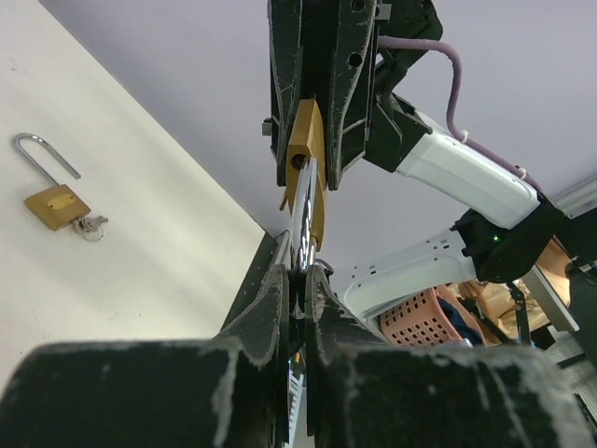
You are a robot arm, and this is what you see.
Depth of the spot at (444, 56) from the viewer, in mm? 650 mm
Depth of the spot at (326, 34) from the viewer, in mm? 224 mm
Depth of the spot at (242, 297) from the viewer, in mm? 613 mm
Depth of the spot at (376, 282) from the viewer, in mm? 508 mm
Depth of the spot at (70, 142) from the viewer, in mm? 508 mm
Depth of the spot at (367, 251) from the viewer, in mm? 869 mm
